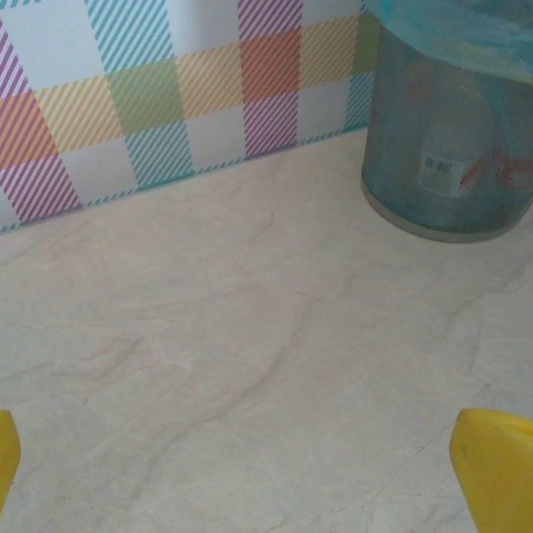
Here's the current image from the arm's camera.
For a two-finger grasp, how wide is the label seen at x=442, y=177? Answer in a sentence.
A grasp on the label seen at x=442, y=177 requires a jaw opening of about 54 millimetres.
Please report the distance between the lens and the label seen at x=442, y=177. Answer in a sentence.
The label seen at x=442, y=177 lies at roughly 453 millimetres from the camera.
